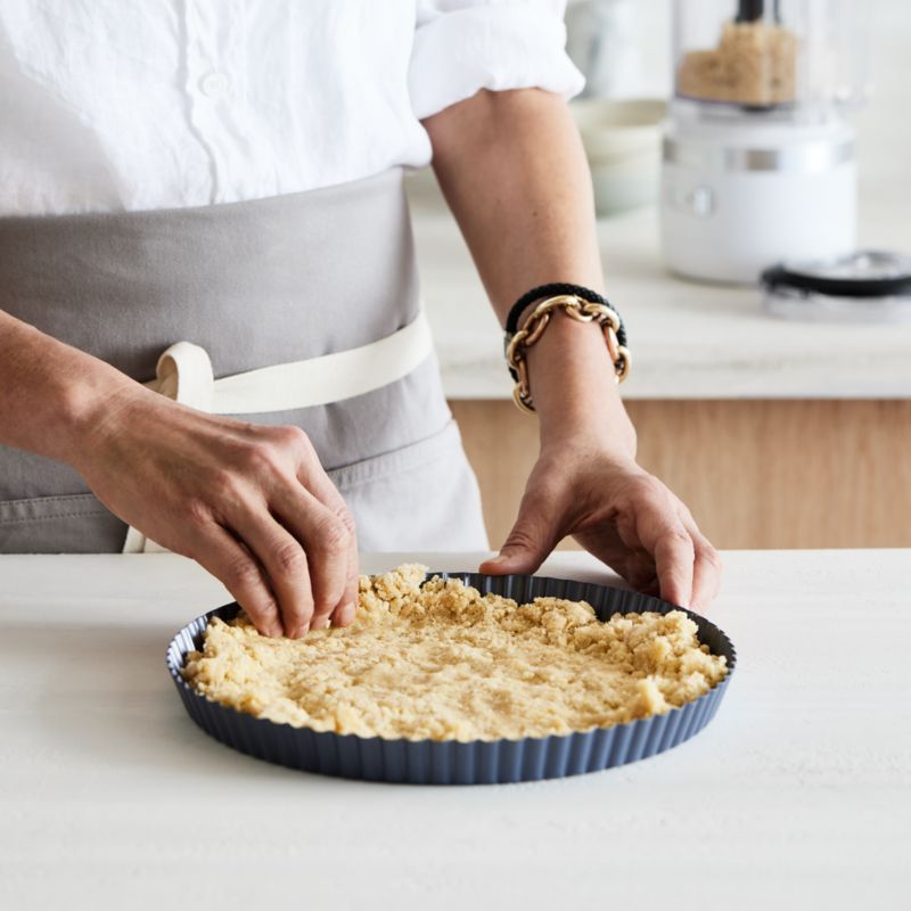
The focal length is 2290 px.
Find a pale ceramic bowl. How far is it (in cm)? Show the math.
Position in the image: (622, 150)
Edges: (617, 101), (628, 208)
Size in pixels = √((628 - 617)² + (208 - 101)²) = 108 px
Real size ≈ 10.3 cm
Distance = focal length × real size / size in pixels = 2290 × 10.3 / 108 = 218.4 cm
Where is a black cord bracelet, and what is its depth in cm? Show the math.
Position in the image: (552, 293)
Edges: (513, 304), (616, 309)
Size in pixels = √((616 - 513)² + (309 - 304)²) = 103 px
Real size ≈ 5.9 cm
Distance = focal length × real size / size in pixels = 2290 × 5.9 / 103 = 131.2 cm
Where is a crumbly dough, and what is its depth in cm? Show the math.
Position in the image: (457, 665)
Edges: (188, 670), (721, 665)
Size in pixels = √((721 - 188)² + (670 - 665)²) = 533 px
Real size ≈ 23.9 cm
Distance = focal length × real size / size in pixels = 2290 × 23.9 / 533 = 102.7 cm
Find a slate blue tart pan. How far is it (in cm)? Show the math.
Position in the image: (450, 751)
Edges: (204, 728), (723, 691)
Size in pixels = √((723 - 204)² + (728 - 691)²) = 520 px
Real size ≈ 21.8 cm
Distance = focal length × real size / size in pixels = 2290 × 21.8 / 520 = 96.0 cm
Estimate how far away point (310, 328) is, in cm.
131.5
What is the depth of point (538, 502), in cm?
117.3
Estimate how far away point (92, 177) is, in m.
1.24
